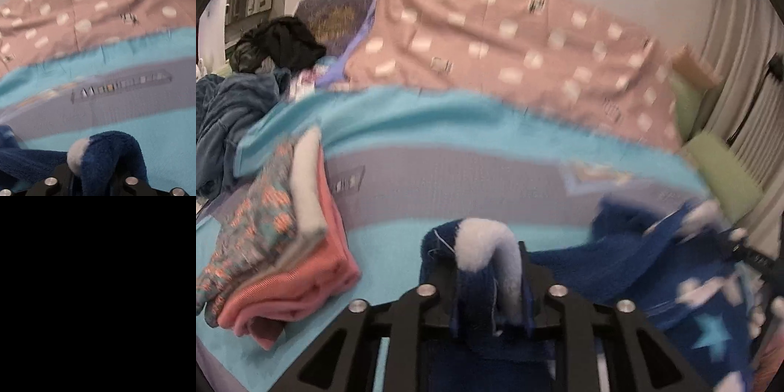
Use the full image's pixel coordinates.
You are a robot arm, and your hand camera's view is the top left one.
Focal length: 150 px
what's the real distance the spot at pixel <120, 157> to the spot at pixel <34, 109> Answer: About 23.0 cm.
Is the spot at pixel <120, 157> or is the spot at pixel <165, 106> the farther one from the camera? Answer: The spot at pixel <165, 106> lies farther out.
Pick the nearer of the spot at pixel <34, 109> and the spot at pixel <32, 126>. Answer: That's the spot at pixel <32, 126>.
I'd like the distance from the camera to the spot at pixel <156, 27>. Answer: Close to 53.4 cm.
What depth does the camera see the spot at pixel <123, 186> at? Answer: The spot at pixel <123, 186> sits about 7.1 cm away.
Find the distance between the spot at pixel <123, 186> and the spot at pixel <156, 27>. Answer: It's about 60.6 cm.
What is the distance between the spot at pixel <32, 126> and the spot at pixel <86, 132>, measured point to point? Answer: Best guess: 10.4 cm.
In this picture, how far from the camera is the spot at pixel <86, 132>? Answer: That's 19.5 cm.
